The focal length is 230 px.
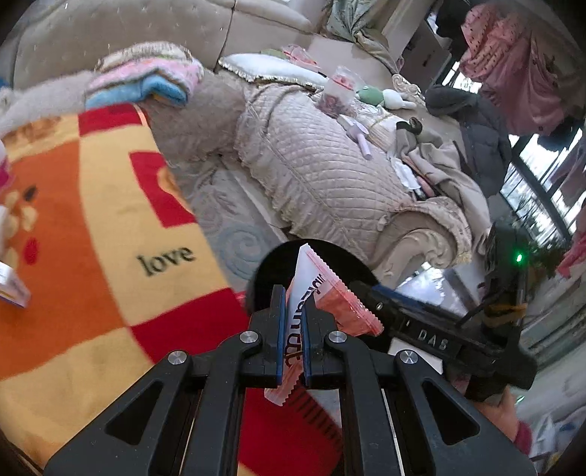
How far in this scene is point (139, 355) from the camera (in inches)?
5.29

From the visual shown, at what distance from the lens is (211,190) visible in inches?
38.46

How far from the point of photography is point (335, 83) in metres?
0.924

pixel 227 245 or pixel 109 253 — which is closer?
pixel 109 253

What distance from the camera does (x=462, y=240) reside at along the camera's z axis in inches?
18.82

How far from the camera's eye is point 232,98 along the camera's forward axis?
921mm

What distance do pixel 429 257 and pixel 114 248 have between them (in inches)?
26.62

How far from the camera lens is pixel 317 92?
121.6 centimetres

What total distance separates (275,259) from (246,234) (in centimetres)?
65.2

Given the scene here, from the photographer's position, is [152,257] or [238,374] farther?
[152,257]

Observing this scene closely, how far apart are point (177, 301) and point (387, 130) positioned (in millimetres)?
1080

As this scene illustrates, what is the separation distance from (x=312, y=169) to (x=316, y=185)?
0.206 feet

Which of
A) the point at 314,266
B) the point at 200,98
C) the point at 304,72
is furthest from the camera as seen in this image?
the point at 304,72

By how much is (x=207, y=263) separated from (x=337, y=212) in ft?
1.889

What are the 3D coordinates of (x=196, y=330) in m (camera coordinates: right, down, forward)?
(-0.082, 0.079, 0.173)

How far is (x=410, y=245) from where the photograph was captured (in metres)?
0.603

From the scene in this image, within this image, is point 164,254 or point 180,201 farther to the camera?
point 180,201

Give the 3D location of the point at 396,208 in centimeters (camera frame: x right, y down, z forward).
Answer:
(30.2, -8.6, 62.5)

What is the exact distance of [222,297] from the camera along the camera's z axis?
0.207 metres

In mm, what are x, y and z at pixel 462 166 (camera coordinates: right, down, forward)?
(789, -330, 824)

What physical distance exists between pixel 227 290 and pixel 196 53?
5.138 feet

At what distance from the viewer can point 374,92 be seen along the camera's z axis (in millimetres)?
1024

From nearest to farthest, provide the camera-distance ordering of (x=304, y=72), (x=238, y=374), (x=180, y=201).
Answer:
(x=238, y=374)
(x=180, y=201)
(x=304, y=72)
